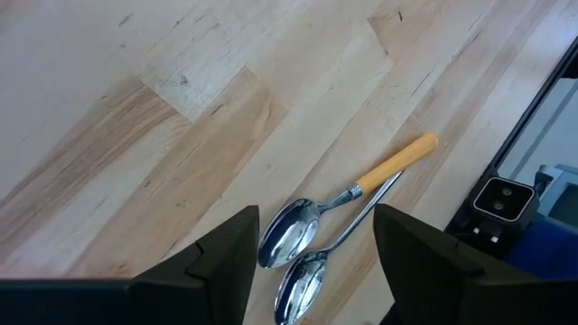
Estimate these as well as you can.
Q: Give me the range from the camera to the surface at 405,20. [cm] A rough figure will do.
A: Maybe 23 centimetres.
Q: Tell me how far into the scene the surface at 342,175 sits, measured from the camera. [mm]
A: Roughly 236 millimetres.
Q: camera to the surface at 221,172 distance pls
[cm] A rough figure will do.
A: 19 centimetres.
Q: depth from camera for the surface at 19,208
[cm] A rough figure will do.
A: Maybe 14 centimetres.
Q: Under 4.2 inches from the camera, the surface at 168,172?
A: no
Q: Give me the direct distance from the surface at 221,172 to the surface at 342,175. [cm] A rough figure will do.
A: 10 centimetres
